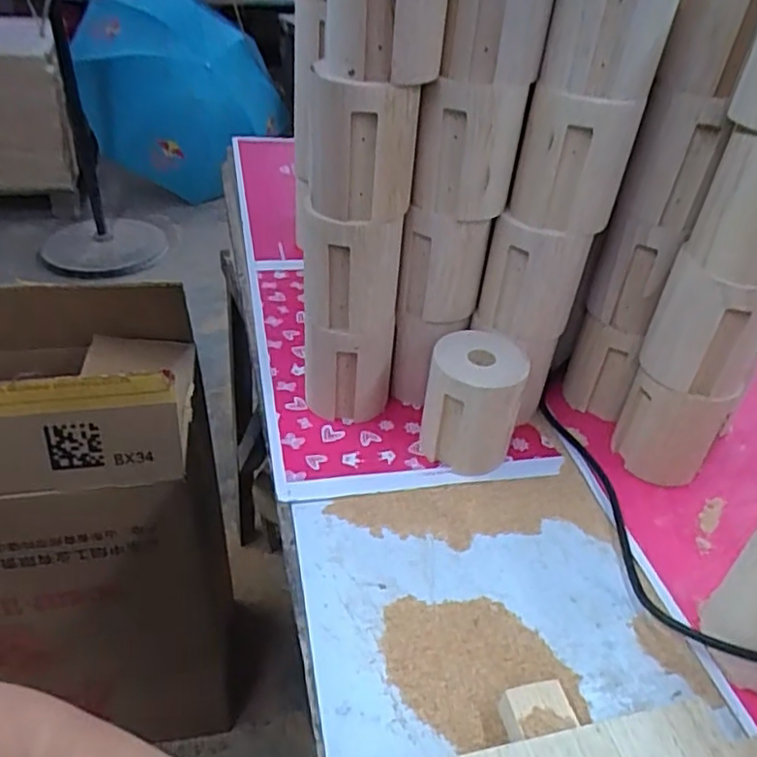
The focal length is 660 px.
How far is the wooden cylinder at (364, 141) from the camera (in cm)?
51.3
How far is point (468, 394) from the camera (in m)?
0.532
